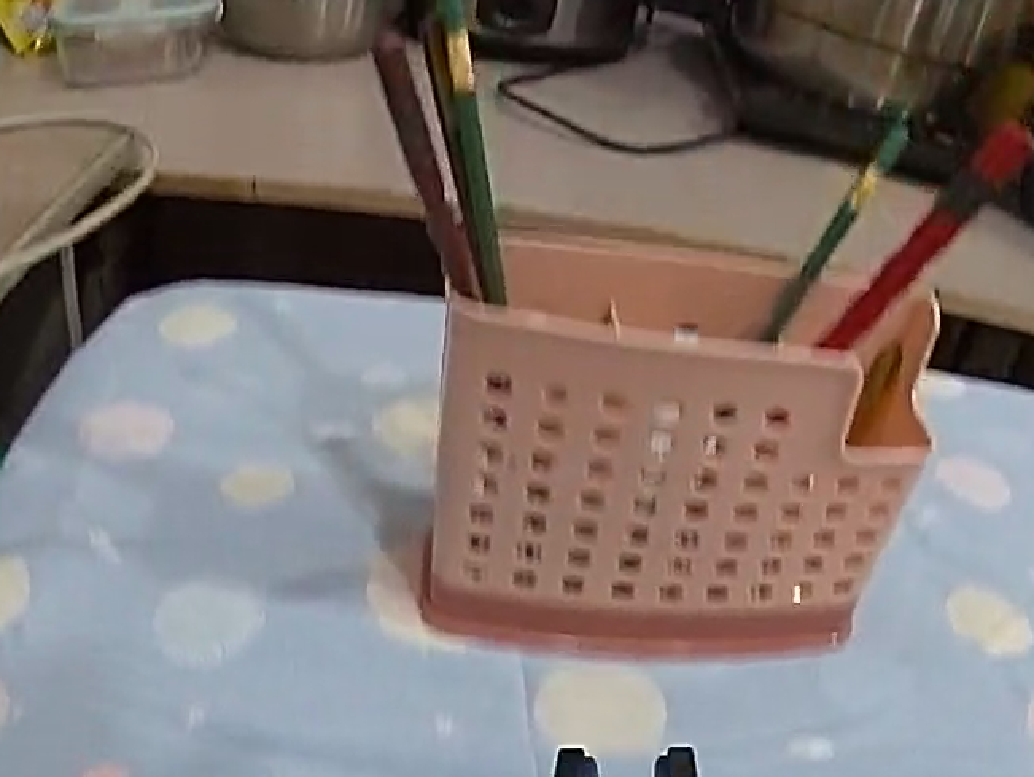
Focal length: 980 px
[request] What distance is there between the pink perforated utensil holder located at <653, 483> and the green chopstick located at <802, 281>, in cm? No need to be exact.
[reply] 10
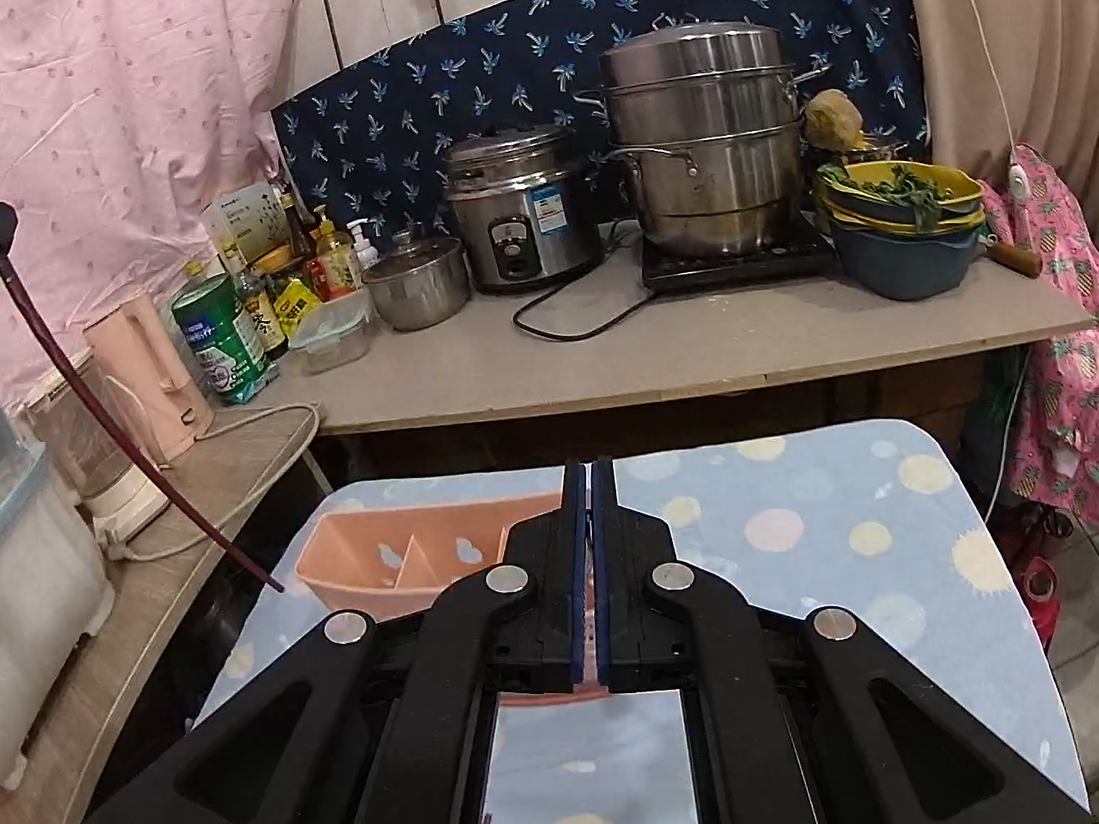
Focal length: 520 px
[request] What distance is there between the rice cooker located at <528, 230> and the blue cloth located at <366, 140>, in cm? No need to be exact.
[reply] 55
